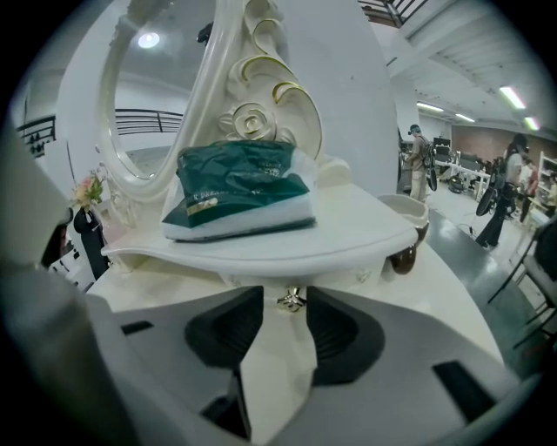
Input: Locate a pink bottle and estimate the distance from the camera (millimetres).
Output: This photo doesn't show any pink bottle.
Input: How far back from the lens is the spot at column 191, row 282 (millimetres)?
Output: The photo places the spot at column 191, row 282 at a depth of 193 mm.
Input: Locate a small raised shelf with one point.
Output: column 348, row 234
